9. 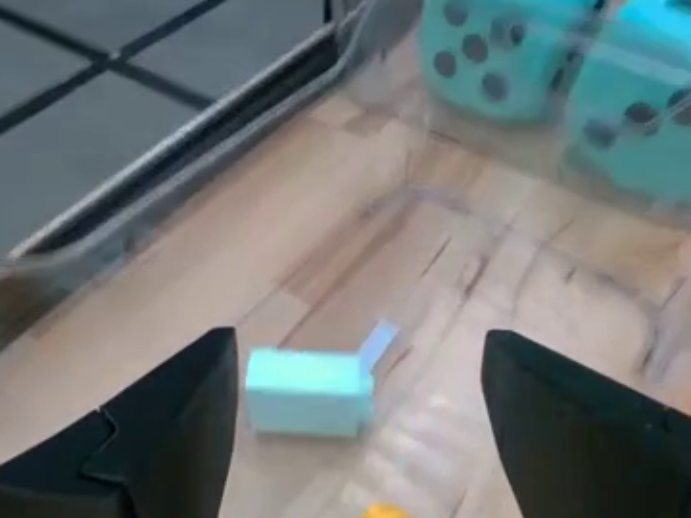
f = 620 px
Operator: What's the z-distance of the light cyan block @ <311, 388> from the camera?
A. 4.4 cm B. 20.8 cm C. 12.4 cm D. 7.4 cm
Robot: B
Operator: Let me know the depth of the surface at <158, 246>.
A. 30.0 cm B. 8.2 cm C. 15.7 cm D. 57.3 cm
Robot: A
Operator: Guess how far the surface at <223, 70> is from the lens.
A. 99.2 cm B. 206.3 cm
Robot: B
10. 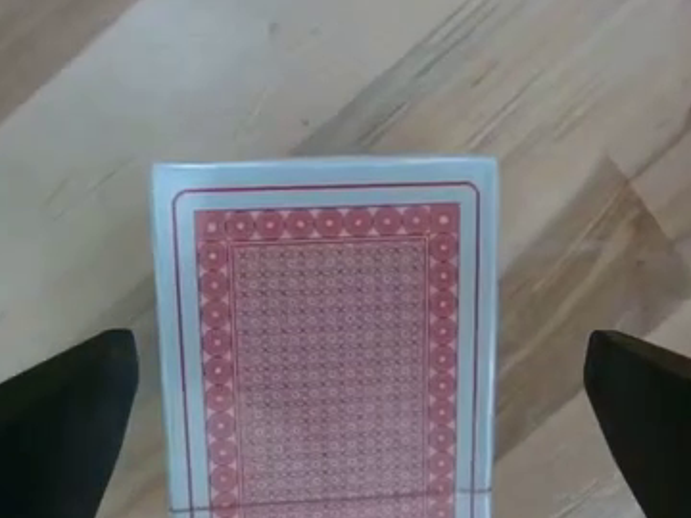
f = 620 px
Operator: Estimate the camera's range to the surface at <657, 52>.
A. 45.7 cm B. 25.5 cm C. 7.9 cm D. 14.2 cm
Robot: D
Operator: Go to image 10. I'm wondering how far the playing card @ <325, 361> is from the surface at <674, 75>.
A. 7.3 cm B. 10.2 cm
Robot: B
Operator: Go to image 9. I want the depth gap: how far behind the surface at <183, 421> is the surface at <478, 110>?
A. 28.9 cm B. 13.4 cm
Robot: A
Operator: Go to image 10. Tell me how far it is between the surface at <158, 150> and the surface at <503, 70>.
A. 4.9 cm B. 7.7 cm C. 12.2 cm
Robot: B
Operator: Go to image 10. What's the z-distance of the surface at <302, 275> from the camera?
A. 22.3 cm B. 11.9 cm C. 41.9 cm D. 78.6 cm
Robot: B
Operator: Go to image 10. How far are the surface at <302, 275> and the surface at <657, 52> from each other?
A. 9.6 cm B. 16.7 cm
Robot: A
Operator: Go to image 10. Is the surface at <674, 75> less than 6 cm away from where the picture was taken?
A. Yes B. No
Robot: B
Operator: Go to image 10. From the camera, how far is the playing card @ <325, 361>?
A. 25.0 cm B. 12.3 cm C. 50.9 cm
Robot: B
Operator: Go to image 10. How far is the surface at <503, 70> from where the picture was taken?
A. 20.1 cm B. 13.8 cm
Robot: B
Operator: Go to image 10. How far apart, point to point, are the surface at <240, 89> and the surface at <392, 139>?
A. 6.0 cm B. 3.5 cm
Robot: B
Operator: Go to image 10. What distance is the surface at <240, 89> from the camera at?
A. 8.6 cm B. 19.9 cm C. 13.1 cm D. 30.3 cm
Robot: C
